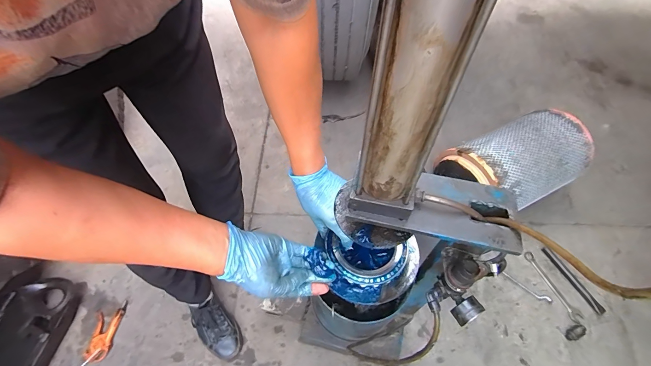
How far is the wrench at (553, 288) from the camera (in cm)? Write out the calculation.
Edges: (525, 251), (579, 324)
Actual size across the line of sight ≈ 27.9 cm
Size in pixels = √((579 − 525)² + (324 − 251)²) = 91 px
Focal length ≈ 310 px
Distance from the camera = focal length × actual size / size in pixels = 310 × 27.9 / 91 = 95.0 cm
